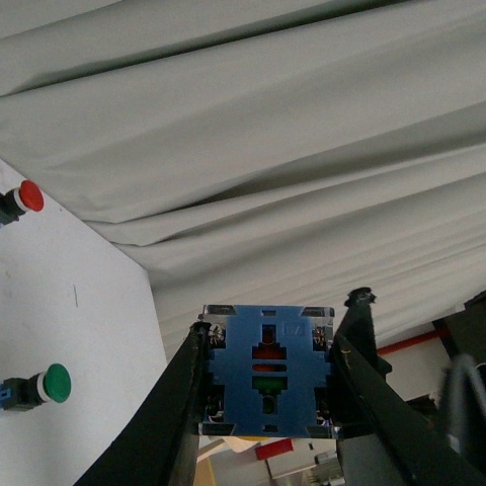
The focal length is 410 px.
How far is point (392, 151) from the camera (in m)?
0.710
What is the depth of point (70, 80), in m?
0.438
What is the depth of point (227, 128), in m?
0.569
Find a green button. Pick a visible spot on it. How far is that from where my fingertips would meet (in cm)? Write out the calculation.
Where the fingertips would meet: at (259, 333), depth ≈ 10.2 cm
Green button: at (58, 379), depth ≈ 39.2 cm
Ahead = object depth - fingertip depth = 39.2 - 10.2 = 29.0 cm
Right of the fingertips ≈ -17.1 cm
Down from the fingertips ≈ 10.6 cm
Total distance = sqrt(ahead^2 + right^2 + down^2) = sqrt(29.0^2 + (-17.1)^2 + 10.6^2) = 35.3 cm
